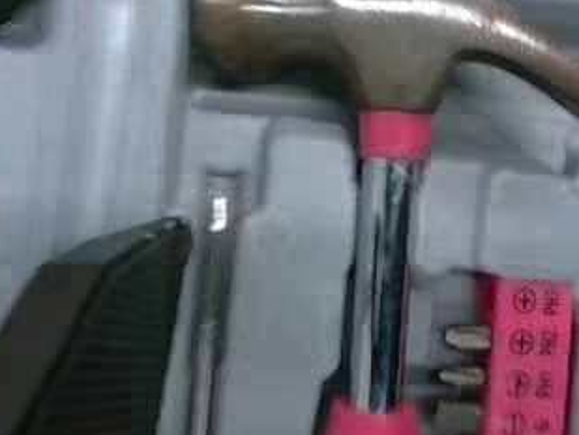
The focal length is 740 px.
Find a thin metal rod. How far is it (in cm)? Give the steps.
Location: (390, 182)
Edge pixels: (374, 409), (392, 160)
Span in the image = sqrt((392 - 374)^2 + (409 - 160)^2) = 250 px
Physical span ≈ 4.5 cm
Distance from the camera = focal length * physical span / span in the image = 740 * 4.5 / 250 = 13.3 cm
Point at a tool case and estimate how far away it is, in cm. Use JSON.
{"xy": [90, 122], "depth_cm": 12.5}
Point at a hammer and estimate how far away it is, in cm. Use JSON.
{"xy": [381, 23], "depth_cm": 12.7}
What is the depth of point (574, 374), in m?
0.142
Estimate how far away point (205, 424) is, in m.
0.132
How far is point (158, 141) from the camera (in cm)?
12.7
